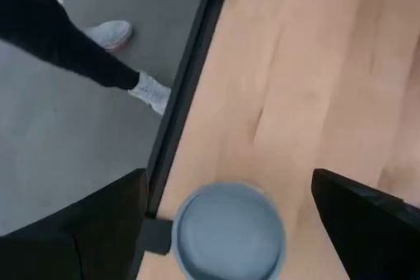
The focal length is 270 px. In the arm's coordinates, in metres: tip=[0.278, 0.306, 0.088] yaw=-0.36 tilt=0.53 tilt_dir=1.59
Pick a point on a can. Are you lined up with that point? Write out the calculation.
Can: at (230, 229)
Where the gripper would land: (250, 173)
Error right in the image ≈ -0.007 m
Error up in the image ≈ -0.028 m
Image right, in the arm's axes = (cos(yaw), sin(yaw)) = (cos(-0.36), sin(-0.36)) = (0.936, -0.352)
Image up, in the arm's axes = (-sin(yaw), cos(yaw)) = (0.352, 0.936)
Move = error right · image right + error up · image up = -0.007 · (0.936, -0.352) + (-0.028) · (0.352, 0.936) = (-0.016, -0.024) m
New position = tip + move = (0.278, 0.306) + (-0.016, -0.024) = (0.262, 0.282) m
Length of the move = √((-0.016)² + (-0.024)²) = 0.029 m
Lined up (within 0.02 m)? 0.029 ≥ 0.02, so no
